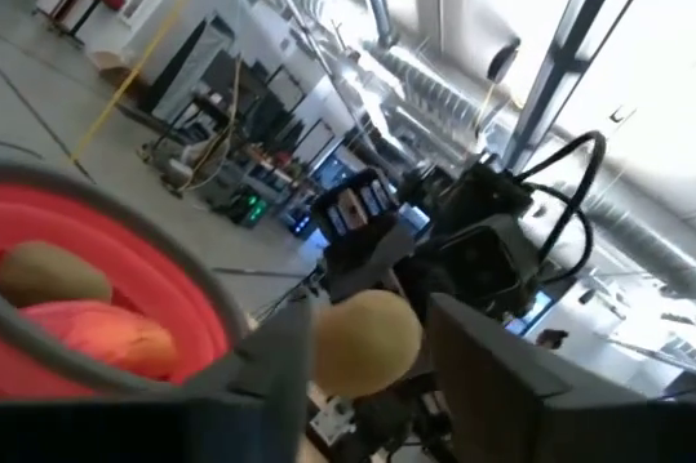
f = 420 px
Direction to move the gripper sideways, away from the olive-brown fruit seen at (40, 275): right.
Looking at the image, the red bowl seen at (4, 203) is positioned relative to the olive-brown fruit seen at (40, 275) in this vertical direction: up.
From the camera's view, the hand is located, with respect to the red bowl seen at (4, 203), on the right.
